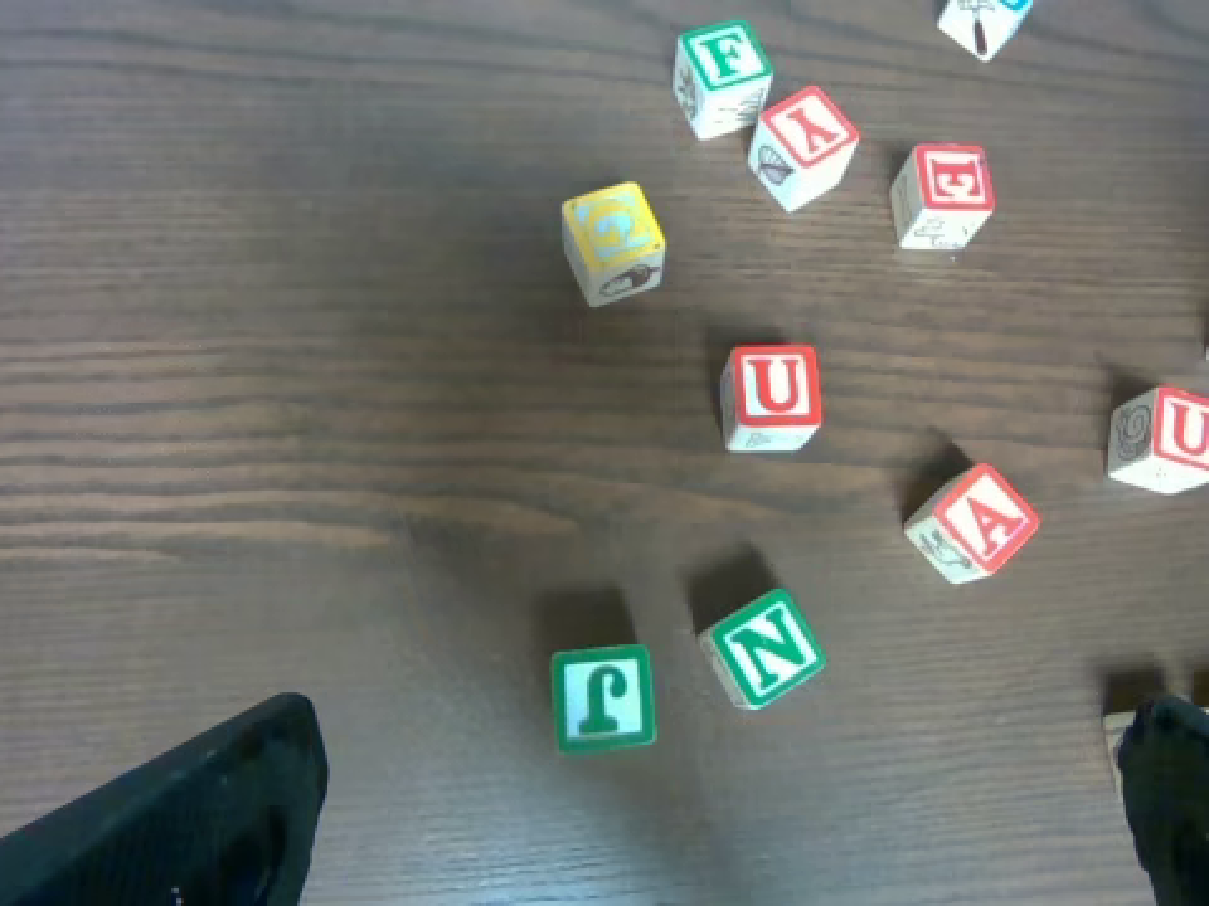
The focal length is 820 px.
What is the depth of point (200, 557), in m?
0.275
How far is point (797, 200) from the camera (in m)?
0.336
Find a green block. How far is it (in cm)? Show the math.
Location: (600, 675)
Opposite edges: (554, 703), (654, 695)
Apparent size = sqrt((654 - 554)^2 + (703 - 695)^2) = 100 px
True size ≈ 3.1 cm
Distance = focal length * true size / apparent size = 820 * 3.1 / 100 = 25.4 cm
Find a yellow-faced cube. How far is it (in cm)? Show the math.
Location: (605, 217)
Opposite edges: (596, 191), (631, 293)
Apparent size = sqrt((631 - 596)^2 + (293 - 191)^2) = 108 px
True size ≈ 3.9 cm
Distance = focal length * true size / apparent size = 820 * 3.9 / 108 = 29.6 cm
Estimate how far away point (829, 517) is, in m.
0.309
